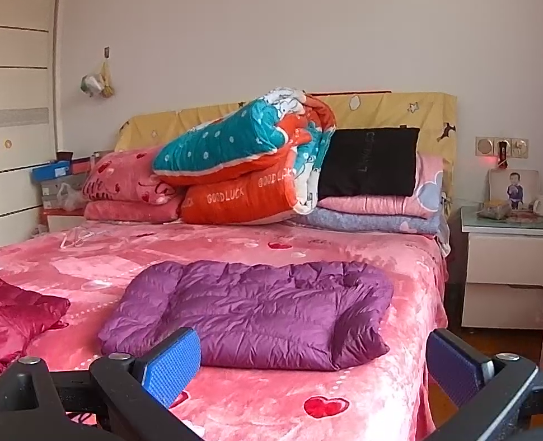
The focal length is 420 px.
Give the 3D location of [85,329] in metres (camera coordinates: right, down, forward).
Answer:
(-0.383, 0.213, 0.752)

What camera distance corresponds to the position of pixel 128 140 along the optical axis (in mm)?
2216

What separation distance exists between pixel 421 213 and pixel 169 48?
1625mm

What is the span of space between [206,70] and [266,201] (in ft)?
3.31

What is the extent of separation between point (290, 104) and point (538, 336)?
1.29 metres

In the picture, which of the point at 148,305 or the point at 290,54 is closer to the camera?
the point at 148,305

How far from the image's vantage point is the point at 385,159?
4.466 feet

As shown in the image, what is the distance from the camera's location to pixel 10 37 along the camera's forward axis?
2140mm

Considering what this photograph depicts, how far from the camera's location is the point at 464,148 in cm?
155.0

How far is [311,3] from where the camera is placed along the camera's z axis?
1720mm

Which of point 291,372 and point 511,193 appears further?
point 511,193

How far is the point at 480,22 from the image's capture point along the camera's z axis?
1420 mm

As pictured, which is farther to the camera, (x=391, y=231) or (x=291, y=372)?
(x=391, y=231)

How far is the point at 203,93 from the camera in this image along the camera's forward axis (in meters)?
2.04

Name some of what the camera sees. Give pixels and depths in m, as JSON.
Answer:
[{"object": "pink bed", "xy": [249, 393], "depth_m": 0.545}]

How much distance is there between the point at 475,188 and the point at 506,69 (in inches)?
20.91

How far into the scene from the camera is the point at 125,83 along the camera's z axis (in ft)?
7.38

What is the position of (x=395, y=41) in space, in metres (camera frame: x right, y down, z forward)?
(0.510, -0.782, 1.594)
